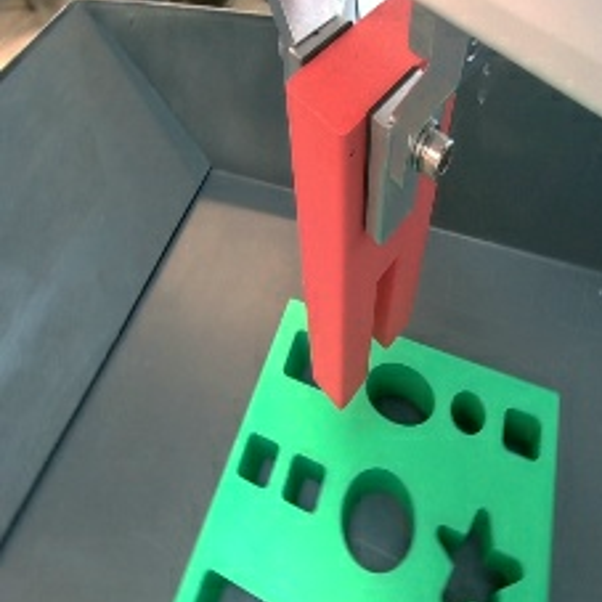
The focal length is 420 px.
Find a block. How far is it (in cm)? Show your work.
Location: (449, 476)
Endpoints: (230, 453), (549, 563)
Span in pixels = sqrt((549 - 230)^2 + (563 - 453)^2) = 337 px
Real span ≈ 23.1 cm
Depth = focal length * real span / span in pixels = 420 * 23.1 / 337 = 28.8 cm
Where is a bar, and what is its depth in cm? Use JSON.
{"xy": [340, 224], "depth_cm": 13.5}
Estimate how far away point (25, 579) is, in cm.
34.4
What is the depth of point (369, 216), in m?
0.138
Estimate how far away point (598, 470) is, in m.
0.336
